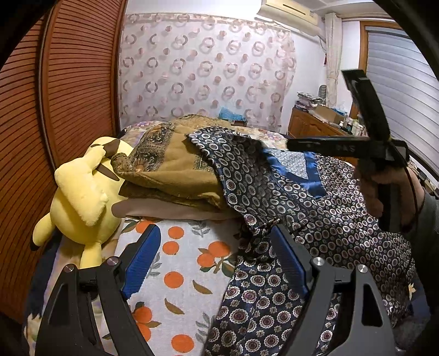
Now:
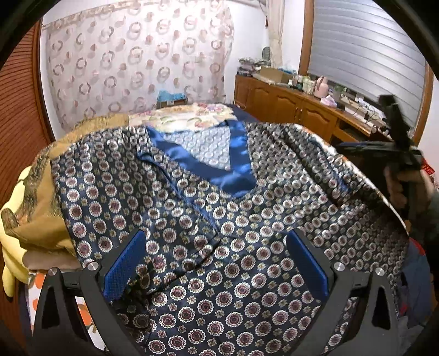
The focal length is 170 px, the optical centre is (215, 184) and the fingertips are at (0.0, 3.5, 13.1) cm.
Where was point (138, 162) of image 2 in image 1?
[255, 157]
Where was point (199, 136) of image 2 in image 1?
[285, 154]
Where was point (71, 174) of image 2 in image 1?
[214, 148]
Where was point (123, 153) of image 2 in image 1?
[245, 147]
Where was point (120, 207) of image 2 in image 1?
[252, 181]
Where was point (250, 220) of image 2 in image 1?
[324, 212]
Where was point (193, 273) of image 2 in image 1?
[297, 233]
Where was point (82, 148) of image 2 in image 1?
[216, 134]
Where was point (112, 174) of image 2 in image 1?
[243, 159]
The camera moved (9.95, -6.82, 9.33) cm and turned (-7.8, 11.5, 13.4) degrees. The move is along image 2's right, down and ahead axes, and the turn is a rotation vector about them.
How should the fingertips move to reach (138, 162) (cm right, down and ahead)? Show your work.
Same point in image 1: (255, 157)
Lens distortion: too large to triangulate
Depth ≈ 22.0 cm
Right of the camera ≈ -10.8 cm
Down from the camera ≈ -3.0 cm
From the fingertips = (right, down, depth) - fingertips = (-10.8, -3.0, 22.0) - (0.0, 3.5, 13.1) = (-10.8, -6.5, 8.9) cm
Between the fingers? no
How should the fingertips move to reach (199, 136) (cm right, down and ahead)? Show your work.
Same point in image 1: (285, 154)
Lens distortion: too large to triangulate
Depth ≈ 32.6 cm
Right of the camera ≈ -3.1 cm
Down from the camera ≈ -9.4 cm
From the fingertips = (right, down, depth) - fingertips = (-3.1, -9.4, 32.6) - (0.0, 3.5, 13.1) = (-3.1, -12.9, 19.5) cm
Between the fingers? no
